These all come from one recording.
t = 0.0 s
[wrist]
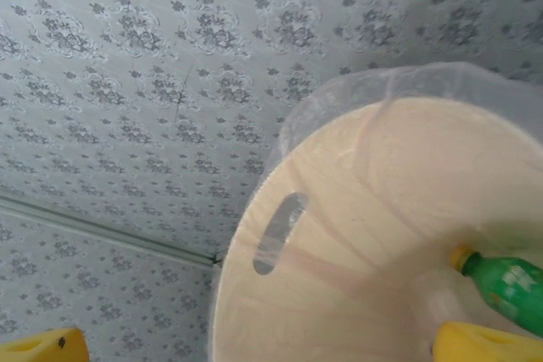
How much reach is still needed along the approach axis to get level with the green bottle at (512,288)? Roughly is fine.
20cm
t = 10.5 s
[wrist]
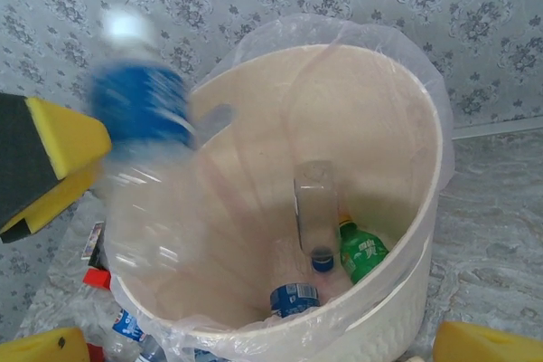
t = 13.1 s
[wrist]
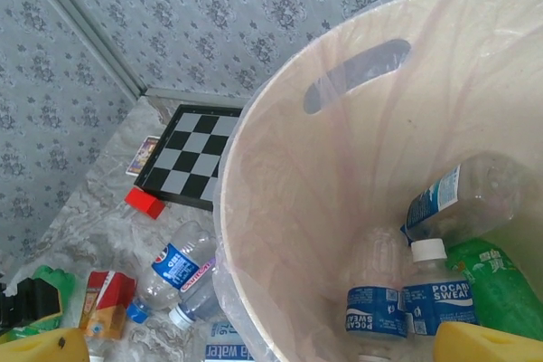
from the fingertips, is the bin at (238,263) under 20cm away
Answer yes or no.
Yes
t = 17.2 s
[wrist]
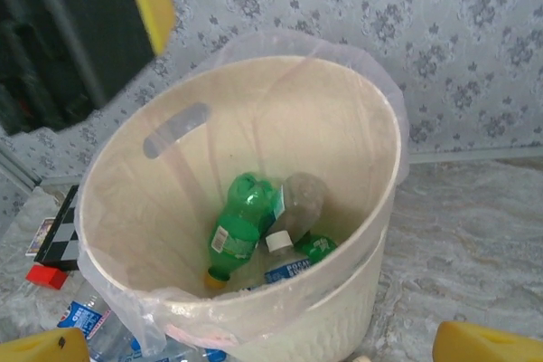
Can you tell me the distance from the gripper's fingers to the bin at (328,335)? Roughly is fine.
25cm
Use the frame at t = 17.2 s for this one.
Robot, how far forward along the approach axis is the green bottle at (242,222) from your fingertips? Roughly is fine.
33cm
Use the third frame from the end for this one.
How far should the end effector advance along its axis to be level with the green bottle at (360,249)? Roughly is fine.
31cm
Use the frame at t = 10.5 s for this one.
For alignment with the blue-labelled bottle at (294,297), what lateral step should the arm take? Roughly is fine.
5cm to the right
